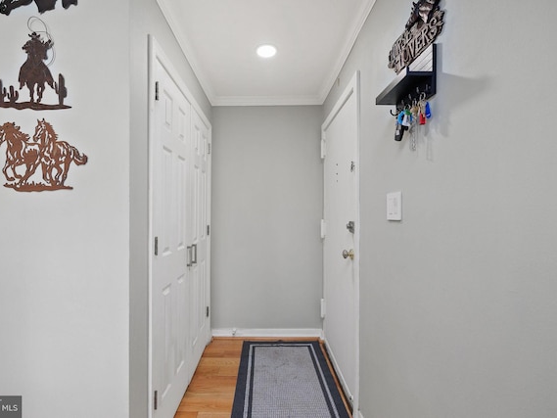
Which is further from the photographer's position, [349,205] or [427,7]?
[349,205]

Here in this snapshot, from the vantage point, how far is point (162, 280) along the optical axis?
1697mm

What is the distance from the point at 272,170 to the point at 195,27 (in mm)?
1483

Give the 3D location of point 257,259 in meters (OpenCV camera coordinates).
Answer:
(-0.21, 0.50, 3.16)

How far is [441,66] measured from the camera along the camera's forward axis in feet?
3.44

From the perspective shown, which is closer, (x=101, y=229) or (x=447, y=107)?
(x=447, y=107)

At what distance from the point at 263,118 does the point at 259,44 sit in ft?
3.35

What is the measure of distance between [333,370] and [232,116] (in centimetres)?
243

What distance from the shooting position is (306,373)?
8.00 ft

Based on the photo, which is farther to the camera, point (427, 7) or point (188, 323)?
point (188, 323)

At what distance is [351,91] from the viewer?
6.70 feet

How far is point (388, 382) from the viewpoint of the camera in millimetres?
1472

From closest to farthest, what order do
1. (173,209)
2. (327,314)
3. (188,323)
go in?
(173,209) < (188,323) < (327,314)

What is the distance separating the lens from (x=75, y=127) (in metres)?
1.28

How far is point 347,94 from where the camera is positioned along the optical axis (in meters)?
2.13

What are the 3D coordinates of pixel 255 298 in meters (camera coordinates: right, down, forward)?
(-0.24, 0.88, 3.15)

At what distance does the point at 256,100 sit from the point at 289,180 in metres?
0.84

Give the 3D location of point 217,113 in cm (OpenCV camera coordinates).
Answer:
(-60, -95, 315)

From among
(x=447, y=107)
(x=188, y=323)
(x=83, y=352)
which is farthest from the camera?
(x=188, y=323)

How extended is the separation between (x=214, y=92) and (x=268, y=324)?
7.52 feet

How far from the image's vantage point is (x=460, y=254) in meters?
0.96

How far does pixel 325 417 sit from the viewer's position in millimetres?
1941

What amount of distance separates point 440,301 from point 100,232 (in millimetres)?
1286
